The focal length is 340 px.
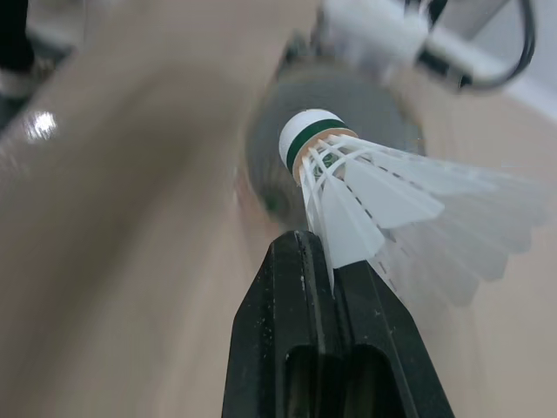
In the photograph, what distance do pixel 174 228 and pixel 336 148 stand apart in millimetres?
148

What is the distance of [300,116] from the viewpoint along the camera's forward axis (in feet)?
0.380

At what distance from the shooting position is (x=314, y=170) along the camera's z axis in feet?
0.329

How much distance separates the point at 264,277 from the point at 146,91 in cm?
23.8

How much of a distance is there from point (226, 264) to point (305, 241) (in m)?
0.154

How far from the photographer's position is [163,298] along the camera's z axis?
193mm

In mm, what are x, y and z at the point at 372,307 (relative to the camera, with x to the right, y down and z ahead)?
(17, 18, 62)

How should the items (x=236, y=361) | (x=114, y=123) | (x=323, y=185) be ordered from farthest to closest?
(x=114, y=123), (x=323, y=185), (x=236, y=361)

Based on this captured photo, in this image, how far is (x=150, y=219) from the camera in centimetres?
21.2

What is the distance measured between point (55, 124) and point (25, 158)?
3.0 centimetres

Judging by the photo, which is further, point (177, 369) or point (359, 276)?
point (177, 369)

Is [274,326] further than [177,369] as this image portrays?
No

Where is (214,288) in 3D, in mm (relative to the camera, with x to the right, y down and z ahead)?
(-40, 48, 209)

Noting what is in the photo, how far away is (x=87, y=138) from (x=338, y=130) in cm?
18.4

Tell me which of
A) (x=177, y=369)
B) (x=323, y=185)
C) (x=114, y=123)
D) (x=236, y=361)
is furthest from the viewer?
(x=114, y=123)

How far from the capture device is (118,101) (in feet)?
0.799

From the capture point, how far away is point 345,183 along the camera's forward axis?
9.2 cm

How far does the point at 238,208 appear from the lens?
0.243 metres

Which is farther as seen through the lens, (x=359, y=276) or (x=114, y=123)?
(x=114, y=123)

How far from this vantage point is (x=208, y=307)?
0.202 metres

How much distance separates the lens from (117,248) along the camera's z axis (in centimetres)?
19.5

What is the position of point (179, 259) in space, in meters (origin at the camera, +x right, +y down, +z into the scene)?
(-0.061, 0.029, 0.208)

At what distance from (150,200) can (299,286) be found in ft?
0.581
